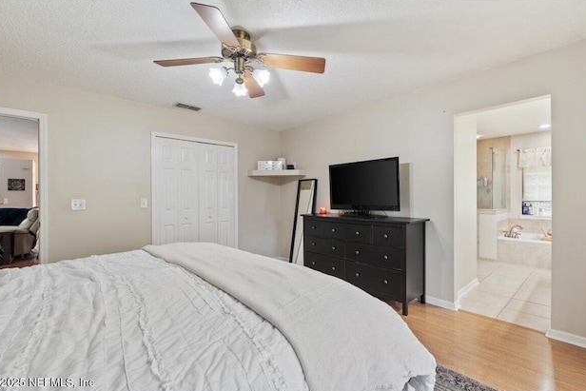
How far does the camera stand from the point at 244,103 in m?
3.45

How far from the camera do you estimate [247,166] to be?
14.7 feet

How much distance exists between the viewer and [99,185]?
3.13 meters

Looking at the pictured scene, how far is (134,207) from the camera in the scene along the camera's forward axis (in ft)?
11.1

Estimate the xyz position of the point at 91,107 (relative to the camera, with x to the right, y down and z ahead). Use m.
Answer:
(-2.22, -0.97, 3.08)

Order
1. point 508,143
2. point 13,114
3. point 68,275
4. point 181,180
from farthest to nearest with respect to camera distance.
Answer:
point 508,143 → point 181,180 → point 13,114 → point 68,275

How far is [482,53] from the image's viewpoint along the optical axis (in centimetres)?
229

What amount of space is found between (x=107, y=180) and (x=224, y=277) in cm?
256

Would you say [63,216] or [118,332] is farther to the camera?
[63,216]

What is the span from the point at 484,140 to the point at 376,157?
3.52 m

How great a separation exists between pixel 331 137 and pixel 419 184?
1.46m

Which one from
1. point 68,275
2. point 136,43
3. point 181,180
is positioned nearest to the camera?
point 68,275

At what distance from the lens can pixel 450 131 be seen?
285 cm

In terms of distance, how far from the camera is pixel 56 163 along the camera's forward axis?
2868mm

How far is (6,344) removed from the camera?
0.85 meters

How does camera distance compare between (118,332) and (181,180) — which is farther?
(181,180)

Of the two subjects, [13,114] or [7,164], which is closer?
[13,114]

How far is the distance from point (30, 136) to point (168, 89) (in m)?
3.81

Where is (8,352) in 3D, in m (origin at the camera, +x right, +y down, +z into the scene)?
(-0.83, 0.46, 0.81)

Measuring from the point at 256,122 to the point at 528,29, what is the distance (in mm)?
3228

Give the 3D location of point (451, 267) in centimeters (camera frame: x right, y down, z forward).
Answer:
(163, 74, 286)

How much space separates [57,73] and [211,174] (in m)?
1.95

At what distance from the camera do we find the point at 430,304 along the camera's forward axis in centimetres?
300
